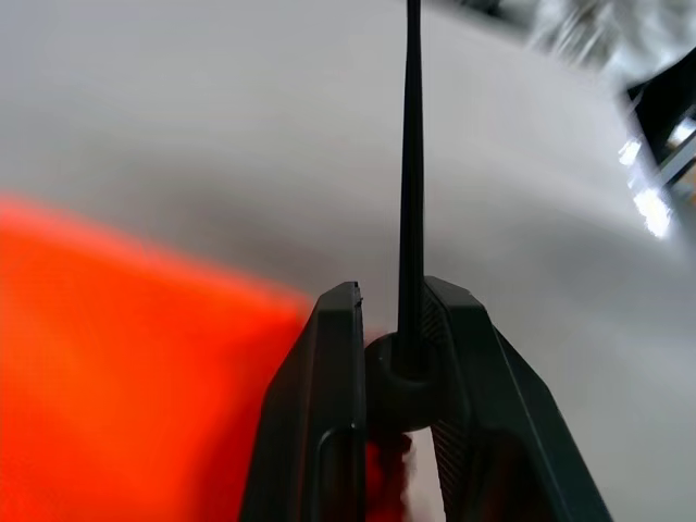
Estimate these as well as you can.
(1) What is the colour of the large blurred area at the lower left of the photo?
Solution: The large blurred area at the lower left is bright orange-red.
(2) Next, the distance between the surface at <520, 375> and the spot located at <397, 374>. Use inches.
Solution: 0.9 in
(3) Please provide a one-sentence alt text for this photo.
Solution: Two gripper fingers close around the rounded base of a thin, upright object above a blurred, pale surface.
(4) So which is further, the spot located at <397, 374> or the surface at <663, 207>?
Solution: the surface at <663, 207>
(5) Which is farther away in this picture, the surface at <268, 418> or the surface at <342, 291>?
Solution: the surface at <342, 291>
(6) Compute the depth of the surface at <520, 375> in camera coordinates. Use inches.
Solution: 2.6 in
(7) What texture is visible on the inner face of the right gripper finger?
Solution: The inner face of the right gripper finger has fine parallel ridges.
